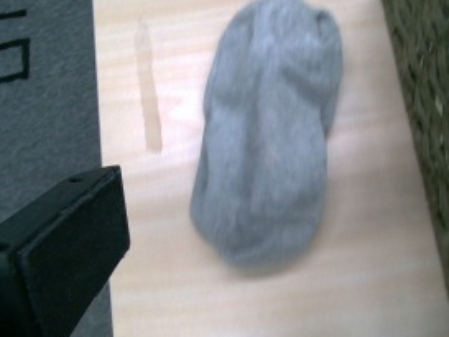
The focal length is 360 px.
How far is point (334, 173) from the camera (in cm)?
20.2
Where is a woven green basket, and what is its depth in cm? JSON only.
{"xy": [446, 17], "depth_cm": 15.2}
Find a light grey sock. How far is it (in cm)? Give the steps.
Pixel: (272, 87)
Edge pixels: (206, 122), (325, 139)
Span in pixels = √((325 - 206)² + (139 - 122)²) = 120 px
Physical span ≈ 6.8 cm
Distance from the camera = focal length × physical span / span in pixels = 360 × 6.8 / 120 = 20.4 cm
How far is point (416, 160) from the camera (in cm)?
20.2
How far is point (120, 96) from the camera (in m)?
0.22
